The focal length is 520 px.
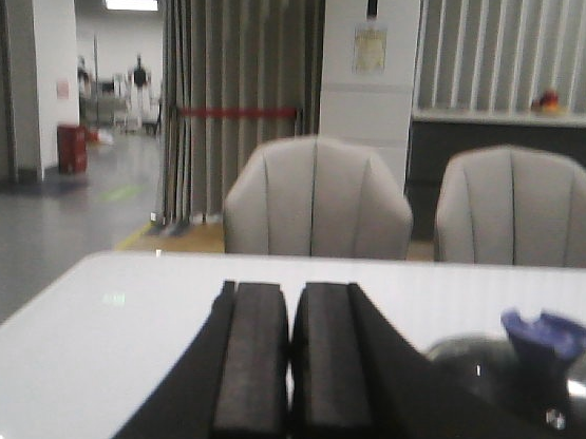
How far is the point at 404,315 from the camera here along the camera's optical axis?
70.7 centimetres

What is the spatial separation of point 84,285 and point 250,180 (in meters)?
0.64

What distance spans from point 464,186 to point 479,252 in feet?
0.57

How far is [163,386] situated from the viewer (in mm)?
77

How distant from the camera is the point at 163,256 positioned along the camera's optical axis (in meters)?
0.86

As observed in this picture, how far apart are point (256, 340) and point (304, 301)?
0.02 metres

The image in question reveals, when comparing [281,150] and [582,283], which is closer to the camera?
[582,283]

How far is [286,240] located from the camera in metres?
1.36

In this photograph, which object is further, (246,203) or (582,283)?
(246,203)

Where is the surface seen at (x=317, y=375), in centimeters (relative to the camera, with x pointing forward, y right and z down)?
(8.7, 0.4, 2.6)

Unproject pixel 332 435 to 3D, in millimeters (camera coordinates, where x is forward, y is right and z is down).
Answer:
(77, 6, 31)

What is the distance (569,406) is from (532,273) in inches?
23.17

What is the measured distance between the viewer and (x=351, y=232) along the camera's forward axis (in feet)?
4.42

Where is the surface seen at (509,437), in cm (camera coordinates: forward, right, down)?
(6.6, 2.7, 2.7)

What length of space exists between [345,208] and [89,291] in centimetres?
78.3

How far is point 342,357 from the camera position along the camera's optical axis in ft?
0.30

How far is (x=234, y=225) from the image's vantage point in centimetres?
126.1

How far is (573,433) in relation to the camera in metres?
0.33

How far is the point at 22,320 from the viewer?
59.5cm

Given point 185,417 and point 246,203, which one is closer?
point 185,417

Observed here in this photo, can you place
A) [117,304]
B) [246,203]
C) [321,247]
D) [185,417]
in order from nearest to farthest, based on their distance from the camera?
[185,417] < [117,304] < [246,203] < [321,247]

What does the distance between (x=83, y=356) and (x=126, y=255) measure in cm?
31.3

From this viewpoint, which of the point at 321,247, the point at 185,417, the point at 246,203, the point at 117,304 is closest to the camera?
the point at 185,417
